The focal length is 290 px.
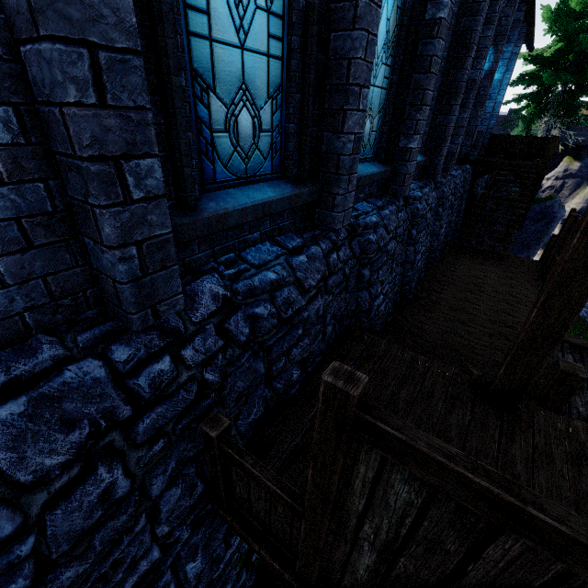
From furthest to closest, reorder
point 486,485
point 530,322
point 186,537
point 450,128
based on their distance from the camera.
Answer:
1. point 450,128
2. point 530,322
3. point 186,537
4. point 486,485

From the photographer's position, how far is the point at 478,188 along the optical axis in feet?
59.2

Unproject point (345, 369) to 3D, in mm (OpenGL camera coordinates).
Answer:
(219, -319, -1239)

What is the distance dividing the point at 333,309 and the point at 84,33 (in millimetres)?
3812

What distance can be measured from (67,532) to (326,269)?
11.2 feet

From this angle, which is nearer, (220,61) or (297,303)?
(220,61)

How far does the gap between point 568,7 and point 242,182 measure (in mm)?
21290

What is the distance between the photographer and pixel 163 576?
2502 mm

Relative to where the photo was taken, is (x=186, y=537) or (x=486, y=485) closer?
(x=486, y=485)

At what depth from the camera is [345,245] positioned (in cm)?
468

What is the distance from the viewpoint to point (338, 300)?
4680mm

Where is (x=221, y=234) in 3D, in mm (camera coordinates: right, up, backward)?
(-741, 609, -3021)

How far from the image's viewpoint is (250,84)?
2783 mm

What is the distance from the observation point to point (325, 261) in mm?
4113

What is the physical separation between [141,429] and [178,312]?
906 millimetres

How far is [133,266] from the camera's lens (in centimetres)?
191

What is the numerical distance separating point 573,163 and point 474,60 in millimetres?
30315

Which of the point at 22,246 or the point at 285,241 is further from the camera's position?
the point at 285,241

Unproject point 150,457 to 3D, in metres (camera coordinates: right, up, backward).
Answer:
(-1.07, -1.22, -2.19)

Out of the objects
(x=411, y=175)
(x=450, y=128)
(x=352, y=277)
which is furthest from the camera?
(x=450, y=128)

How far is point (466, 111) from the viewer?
9039mm

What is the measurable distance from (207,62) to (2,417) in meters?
2.79

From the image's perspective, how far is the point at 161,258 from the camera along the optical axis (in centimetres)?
205
